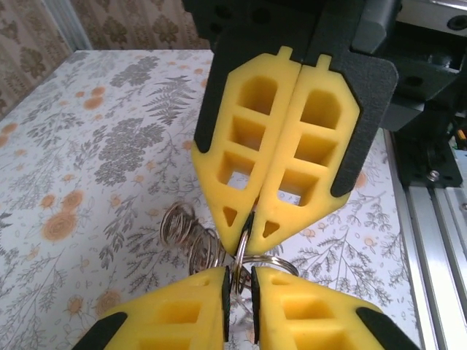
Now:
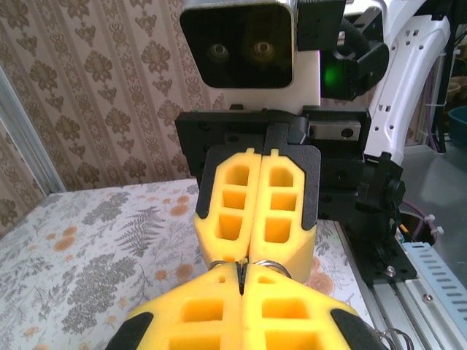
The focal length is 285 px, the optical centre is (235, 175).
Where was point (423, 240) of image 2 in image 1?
out of view
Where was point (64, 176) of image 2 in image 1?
[89, 31]
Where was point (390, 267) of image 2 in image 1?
[434, 172]
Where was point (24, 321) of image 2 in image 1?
[61, 168]
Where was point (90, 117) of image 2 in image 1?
out of view
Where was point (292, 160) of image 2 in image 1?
moved
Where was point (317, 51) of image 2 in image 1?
out of view
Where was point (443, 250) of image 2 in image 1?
out of view
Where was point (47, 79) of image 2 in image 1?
out of view
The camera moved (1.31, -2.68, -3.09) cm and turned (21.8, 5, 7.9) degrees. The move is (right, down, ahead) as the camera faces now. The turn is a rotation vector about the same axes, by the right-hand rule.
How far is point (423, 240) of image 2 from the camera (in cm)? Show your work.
Same point in image 1: out of view, so can't triangulate
Depth ≈ 44.9 cm
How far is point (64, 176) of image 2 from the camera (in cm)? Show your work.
Same point in image 1: (89, 31)
Lens distortion: small
Corrected for the turn = (89, 31) rotated by (-21.8, -5, -7.9) degrees = (61, 167)
Disparity in y = 167 - 176 = -9 px, too small to triangulate
Depth ≈ 81.6 cm
